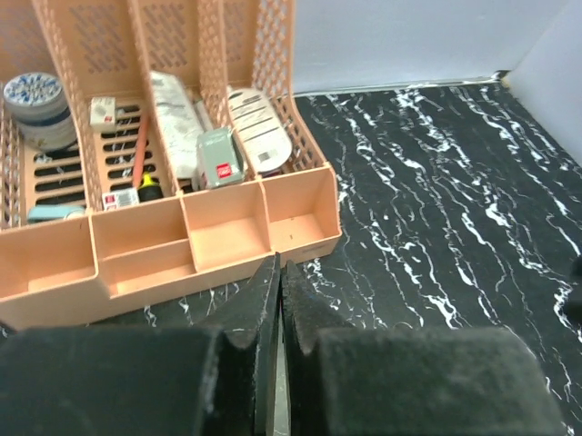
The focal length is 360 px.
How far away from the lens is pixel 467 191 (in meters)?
0.528

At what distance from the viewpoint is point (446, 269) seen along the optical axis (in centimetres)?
44.4

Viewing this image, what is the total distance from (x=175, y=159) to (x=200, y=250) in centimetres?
12.1

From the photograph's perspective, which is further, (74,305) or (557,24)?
(557,24)

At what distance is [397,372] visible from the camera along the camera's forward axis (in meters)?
0.031

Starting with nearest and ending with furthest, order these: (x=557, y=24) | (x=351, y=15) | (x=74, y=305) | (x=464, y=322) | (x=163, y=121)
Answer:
(x=74, y=305) < (x=464, y=322) < (x=163, y=121) < (x=351, y=15) < (x=557, y=24)

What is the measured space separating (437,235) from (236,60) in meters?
0.380

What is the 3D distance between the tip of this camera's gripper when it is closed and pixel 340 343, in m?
0.117

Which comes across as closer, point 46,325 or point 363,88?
point 46,325

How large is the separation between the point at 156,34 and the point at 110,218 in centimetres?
27.2

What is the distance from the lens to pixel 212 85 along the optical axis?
0.461 metres

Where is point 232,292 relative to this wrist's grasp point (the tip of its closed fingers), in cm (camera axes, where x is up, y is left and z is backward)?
(-5.8, 5.4, -23.5)

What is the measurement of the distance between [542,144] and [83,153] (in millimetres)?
714

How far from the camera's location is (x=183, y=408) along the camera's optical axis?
0.097 ft

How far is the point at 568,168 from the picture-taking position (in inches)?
23.47

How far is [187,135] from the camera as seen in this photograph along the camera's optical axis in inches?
17.94

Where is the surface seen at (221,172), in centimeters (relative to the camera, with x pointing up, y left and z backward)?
(4.5, 5.9, -33.6)

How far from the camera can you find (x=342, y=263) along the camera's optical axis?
1.395 feet

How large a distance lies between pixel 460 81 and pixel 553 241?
365 mm

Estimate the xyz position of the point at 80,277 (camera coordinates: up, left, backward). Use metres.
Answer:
(-0.057, 0.204, -0.355)

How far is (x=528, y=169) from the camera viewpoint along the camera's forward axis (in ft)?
1.901

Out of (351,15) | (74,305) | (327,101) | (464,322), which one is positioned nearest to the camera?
(74,305)

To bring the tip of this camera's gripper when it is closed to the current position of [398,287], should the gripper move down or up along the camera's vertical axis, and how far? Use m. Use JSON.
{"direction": "down", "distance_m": 0.060}

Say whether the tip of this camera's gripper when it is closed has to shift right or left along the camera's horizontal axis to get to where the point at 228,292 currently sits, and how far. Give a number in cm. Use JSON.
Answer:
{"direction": "left", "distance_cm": 5.8}

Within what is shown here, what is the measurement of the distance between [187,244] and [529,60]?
77.7cm

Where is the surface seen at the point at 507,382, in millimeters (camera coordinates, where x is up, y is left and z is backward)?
(-14, -19, -30)
